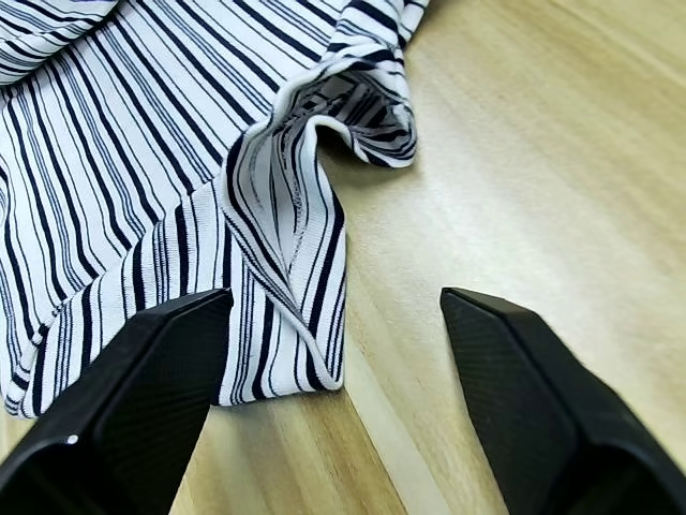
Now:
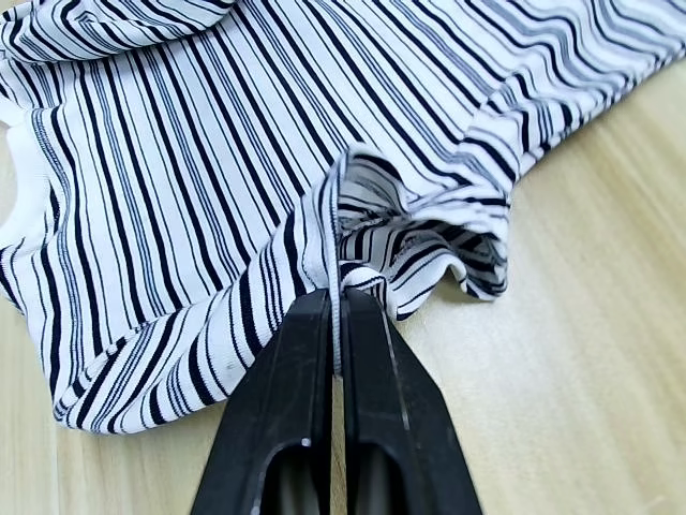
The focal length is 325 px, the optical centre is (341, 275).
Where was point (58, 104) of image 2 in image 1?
out of view
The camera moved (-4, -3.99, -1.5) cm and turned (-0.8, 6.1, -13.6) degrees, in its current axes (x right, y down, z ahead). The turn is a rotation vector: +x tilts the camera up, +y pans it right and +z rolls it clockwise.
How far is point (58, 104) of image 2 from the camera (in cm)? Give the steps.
Match in image 1: out of view, so can't triangulate
Estimated depth ≈ 20.8 cm
